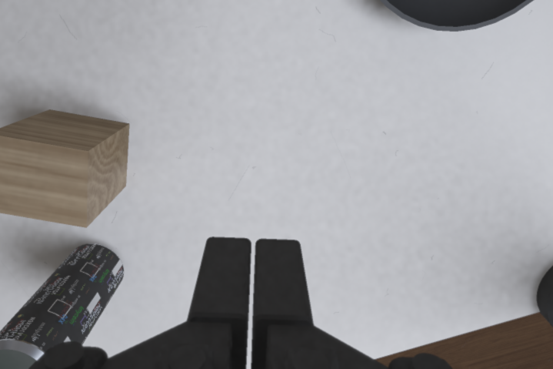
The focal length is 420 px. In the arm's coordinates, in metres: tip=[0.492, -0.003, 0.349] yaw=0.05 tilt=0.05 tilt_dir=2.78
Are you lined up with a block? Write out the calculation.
Block: at (57, 166)
Going straight down, the gripper lands at: (273, 88)
Gap right in the picture ≈ -0.139 m
Gap up in the picture ≈ -0.046 m
Picture right, in the arm's axes = (cos(yaw), sin(yaw)) = (cos(0.05), sin(0.05)) = (0.999, 0.050)
Picture up, in the arm's axes = (-sin(yaw), cos(yaw)) = (-0.050, 0.999)
Move = gap right · picture right + gap up · picture up = -0.139 · (0.999, 0.050) + (-0.046) · (-0.050, 0.999) = (-0.137, -0.053) m
Target = tip + move = (0.492, -0.003) + (-0.137, -0.053) = (0.355, -0.056) m
Length of the move = √((-0.137)² + (-0.053)²) = 0.147 m
Lined up (within 0.02 m)? 0.147 ≥ 0.02, so no
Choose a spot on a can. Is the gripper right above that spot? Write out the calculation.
Can: at (58, 309)
Going straight down, the gripper lands at: (273, 88)
Gap right in the picture ≈ -0.147 m
Gap up in the picture ≈ -0.151 m
Picture right, in the arm's axes = (cos(yaw), sin(yaw)) = (cos(0.05), sin(0.05)) = (0.999, 0.050)
Picture up, in the arm's axes = (-sin(yaw), cos(yaw)) = (-0.050, 0.999)
Move = gap right · picture right + gap up · picture up = -0.147 · (0.999, 0.050) + (-0.151) · (-0.050, 0.999) = (-0.139, -0.158) m
Target = tip + move = (0.492, -0.003) + (-0.139, -0.158) = (0.353, -0.161) m
Length of the move = √((-0.139)² + (-0.158)²) = 0.210 m
Lined up (within 0.02 m)? 0.210 ≥ 0.02, so no
